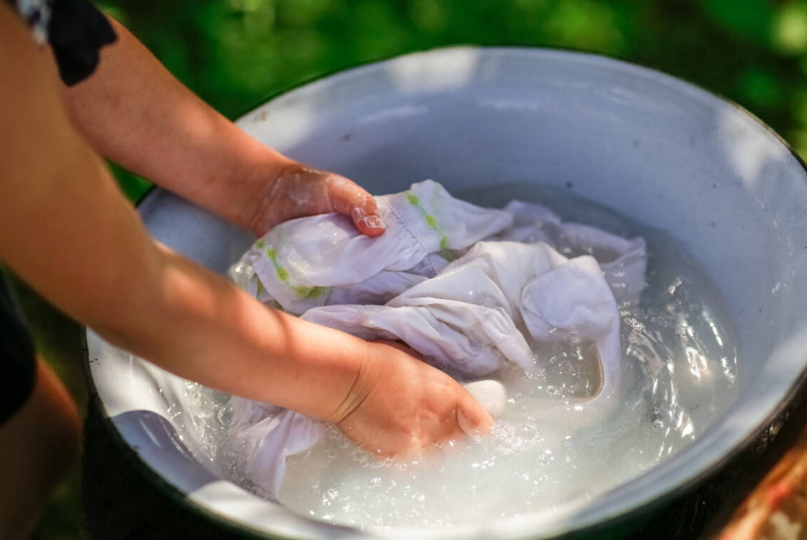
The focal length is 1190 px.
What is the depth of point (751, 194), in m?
0.90
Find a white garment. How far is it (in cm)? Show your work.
Location: (440, 294)
Edge pixels: (233, 400), (643, 255)
Apparent span = sqrt((643 - 233)^2 + (400 - 255)^2) = 435 px
Physical span: about 34.0 cm
Distance = focal length * physical span / apparent span = 1190 * 34.0 / 435 = 93.0 cm
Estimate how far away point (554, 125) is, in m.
1.02
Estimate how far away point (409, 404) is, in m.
0.85
